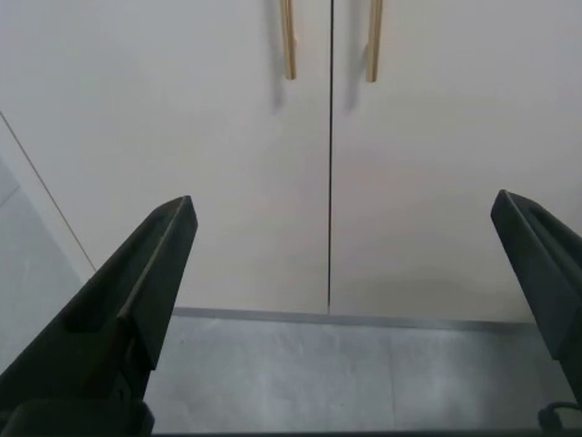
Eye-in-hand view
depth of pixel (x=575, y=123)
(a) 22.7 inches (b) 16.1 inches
b
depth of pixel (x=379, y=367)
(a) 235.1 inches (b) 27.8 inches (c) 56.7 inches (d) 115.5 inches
b
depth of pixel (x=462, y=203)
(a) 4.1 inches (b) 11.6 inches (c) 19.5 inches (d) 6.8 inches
c
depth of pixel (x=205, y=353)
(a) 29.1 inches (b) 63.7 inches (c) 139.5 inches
a
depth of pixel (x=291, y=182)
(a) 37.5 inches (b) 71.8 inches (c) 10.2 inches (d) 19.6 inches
d
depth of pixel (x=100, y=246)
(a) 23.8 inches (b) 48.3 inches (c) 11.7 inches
a
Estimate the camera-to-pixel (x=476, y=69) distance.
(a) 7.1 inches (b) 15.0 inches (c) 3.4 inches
b
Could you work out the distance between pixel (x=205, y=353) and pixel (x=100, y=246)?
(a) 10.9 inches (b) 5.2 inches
a
